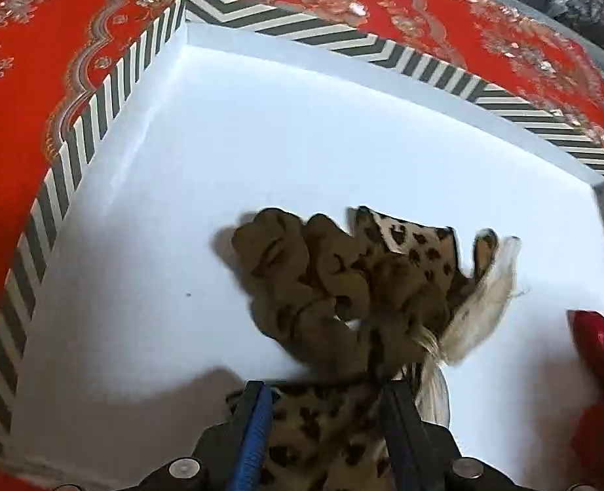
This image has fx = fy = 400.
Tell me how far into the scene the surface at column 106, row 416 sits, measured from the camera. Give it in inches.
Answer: About 4.6 in from the camera.
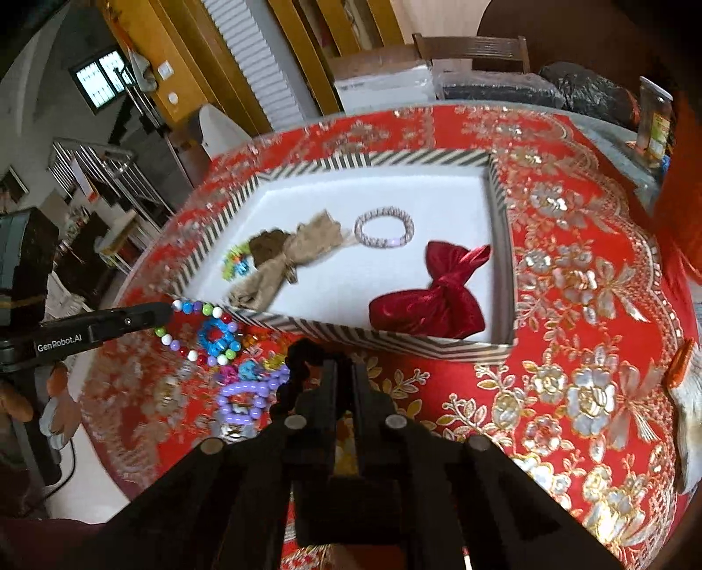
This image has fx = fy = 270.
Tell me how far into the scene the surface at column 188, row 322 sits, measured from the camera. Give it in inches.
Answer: About 11.0 in from the camera.
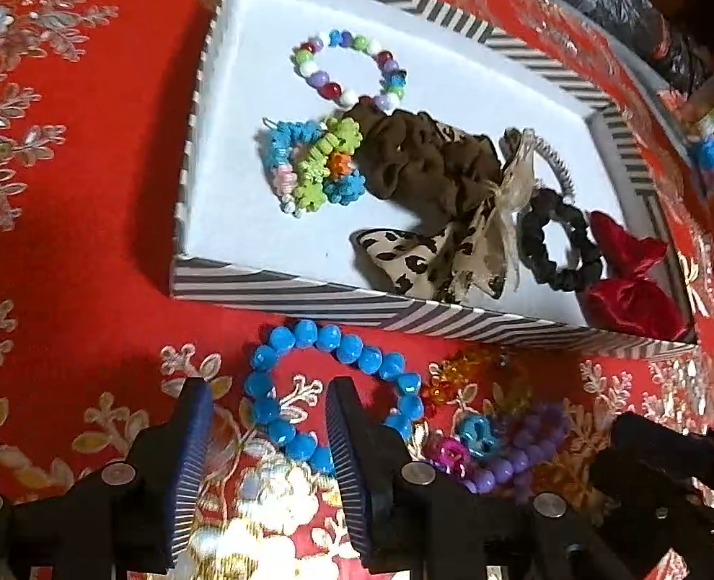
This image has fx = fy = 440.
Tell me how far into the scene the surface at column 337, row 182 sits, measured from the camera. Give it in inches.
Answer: About 7.3 in from the camera.
